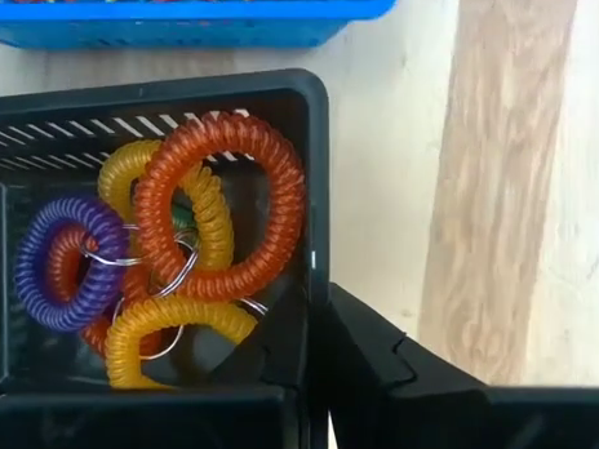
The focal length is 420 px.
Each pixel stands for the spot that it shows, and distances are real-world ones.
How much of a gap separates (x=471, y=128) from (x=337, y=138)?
0.055 metres

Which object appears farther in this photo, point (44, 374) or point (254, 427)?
point (44, 374)

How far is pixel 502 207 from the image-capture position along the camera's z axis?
177mm

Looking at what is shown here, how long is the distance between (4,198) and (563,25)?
0.792ft

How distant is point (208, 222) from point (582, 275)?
0.157 metres

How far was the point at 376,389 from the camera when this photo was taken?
0.204 ft

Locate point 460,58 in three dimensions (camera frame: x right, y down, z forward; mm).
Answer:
(65, -68, 174)

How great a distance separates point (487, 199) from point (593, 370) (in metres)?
0.087

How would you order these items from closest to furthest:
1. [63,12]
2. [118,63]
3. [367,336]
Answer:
[367,336]
[63,12]
[118,63]

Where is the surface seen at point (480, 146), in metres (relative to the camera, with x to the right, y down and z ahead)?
(0.074, -0.032, 0.176)

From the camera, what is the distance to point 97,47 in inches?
6.47

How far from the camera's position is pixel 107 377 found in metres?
0.169

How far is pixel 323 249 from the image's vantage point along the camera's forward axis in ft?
0.301

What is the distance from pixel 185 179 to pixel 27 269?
0.232ft

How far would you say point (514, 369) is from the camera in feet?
0.592

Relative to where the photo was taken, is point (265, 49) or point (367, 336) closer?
point (367, 336)

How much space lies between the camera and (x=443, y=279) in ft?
0.582

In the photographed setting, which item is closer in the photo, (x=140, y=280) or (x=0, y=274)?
(x=140, y=280)

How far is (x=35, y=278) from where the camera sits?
14.2 cm

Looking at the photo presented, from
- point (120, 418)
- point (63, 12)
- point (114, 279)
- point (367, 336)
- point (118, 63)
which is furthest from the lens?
point (118, 63)

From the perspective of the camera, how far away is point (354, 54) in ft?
0.563

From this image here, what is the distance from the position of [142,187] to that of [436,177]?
4.60 inches

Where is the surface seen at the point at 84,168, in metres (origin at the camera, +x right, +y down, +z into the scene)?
(-0.083, -0.022, 0.158)
